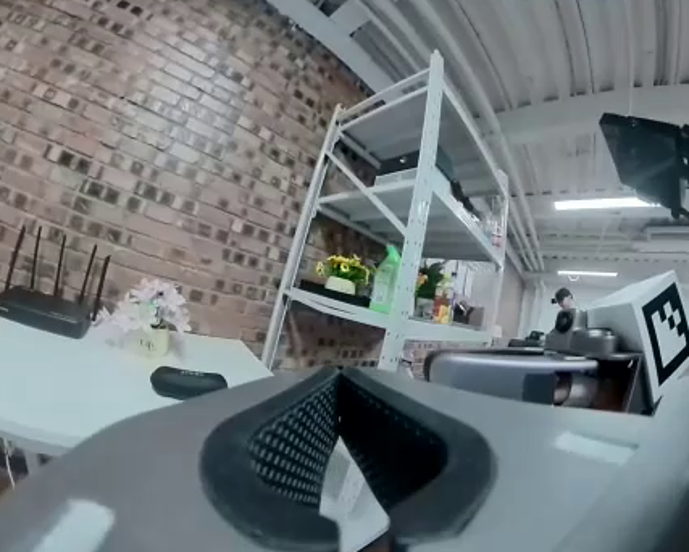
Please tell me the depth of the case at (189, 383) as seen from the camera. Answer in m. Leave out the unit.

0.439

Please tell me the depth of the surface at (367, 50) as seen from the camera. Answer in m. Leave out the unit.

1.272

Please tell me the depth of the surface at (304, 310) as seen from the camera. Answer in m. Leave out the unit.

1.165

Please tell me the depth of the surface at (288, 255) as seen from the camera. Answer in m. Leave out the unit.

1.075

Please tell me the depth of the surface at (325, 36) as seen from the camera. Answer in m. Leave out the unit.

1.023

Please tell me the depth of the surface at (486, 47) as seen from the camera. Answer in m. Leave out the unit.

1.217

